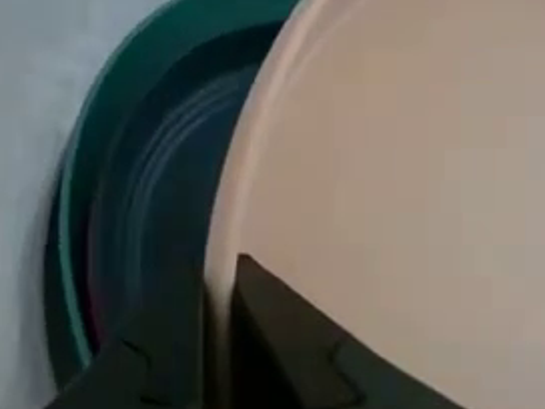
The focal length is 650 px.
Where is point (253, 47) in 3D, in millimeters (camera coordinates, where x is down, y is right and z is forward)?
(-64, -8, 265)

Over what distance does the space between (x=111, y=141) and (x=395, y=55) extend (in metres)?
0.105

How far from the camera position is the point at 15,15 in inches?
10.33

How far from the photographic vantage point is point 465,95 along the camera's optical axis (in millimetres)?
153

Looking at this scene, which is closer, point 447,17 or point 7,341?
point 447,17

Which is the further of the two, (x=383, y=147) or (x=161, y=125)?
(x=161, y=125)

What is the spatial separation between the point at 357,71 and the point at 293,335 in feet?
0.237

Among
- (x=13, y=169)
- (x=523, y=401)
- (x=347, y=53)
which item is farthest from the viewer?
(x=13, y=169)

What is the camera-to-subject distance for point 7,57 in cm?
25.2

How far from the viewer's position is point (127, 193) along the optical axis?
221 millimetres

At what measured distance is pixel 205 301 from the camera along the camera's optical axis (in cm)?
8.9

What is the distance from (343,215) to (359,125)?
0.061ft

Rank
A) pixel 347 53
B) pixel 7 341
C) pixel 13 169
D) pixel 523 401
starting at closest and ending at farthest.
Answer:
1. pixel 347 53
2. pixel 523 401
3. pixel 7 341
4. pixel 13 169

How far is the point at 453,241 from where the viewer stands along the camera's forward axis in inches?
5.98

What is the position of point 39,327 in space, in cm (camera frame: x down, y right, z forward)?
(4.3, -8.0, 21.5)

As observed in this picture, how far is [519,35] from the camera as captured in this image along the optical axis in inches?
6.33

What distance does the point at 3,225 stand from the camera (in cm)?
22.4

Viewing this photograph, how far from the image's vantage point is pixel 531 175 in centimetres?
16.5

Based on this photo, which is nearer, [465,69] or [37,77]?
[465,69]

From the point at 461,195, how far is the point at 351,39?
0.044 meters

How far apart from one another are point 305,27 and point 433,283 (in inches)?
2.60

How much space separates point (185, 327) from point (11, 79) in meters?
0.207

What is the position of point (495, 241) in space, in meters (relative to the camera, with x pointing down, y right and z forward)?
(0.008, 0.049, 0.159)
